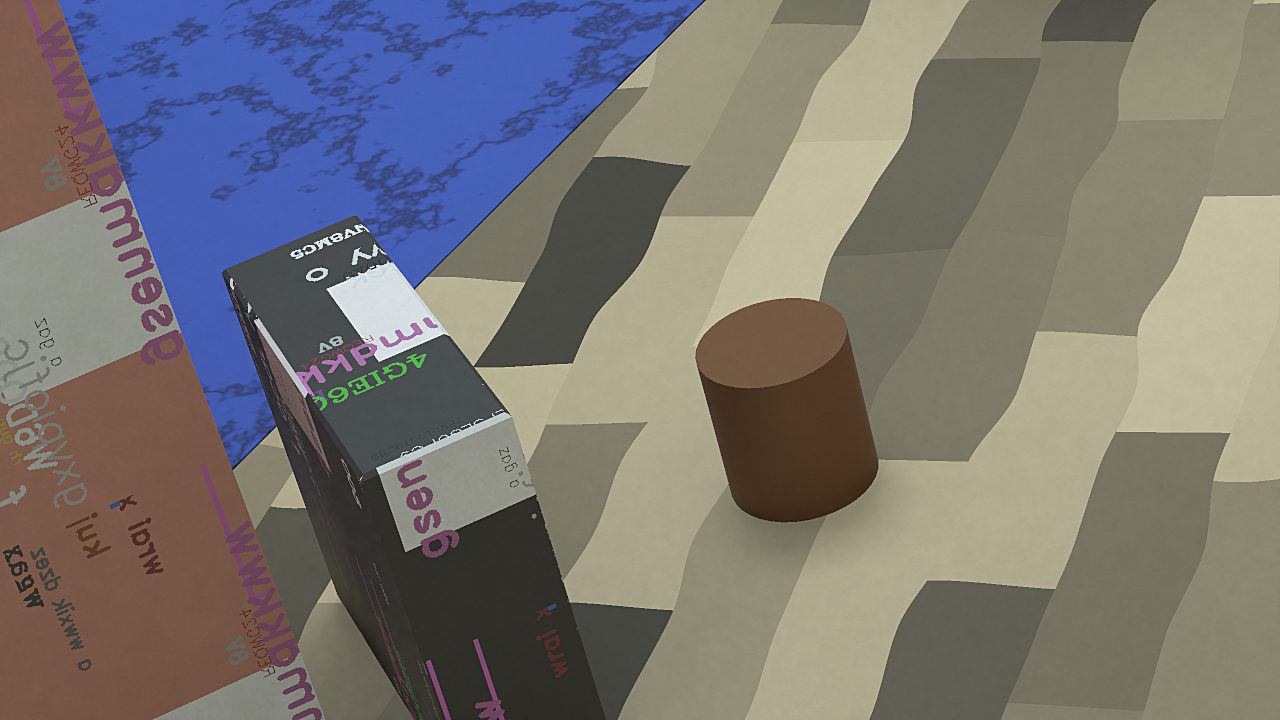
**Question:** What's the camera's distance to the spot at pixel (476, 438)? [millimetres]
**Answer:** Close to 499 mm.

**Question:** How far off is the spot at pixel (245, 512) from whoever took this picture? [millimetres]
**Answer:** 510 mm from the camera.

**Question:** How far back is the spot at pixel (1275, 98) relative to the spot at pixel (1170, 521), as seen by the camera? [millimetres]
**Answer:** By about 105 mm.

**Question:** What's the camera's distance to the box located at (412, 484)? [millimetres]
**Answer:** 499 mm from the camera.

**Question:** How far is the cylinder located at (787, 409) located from the box located at (412, 484)? [millimetres]
**Answer:** Close to 94 mm.

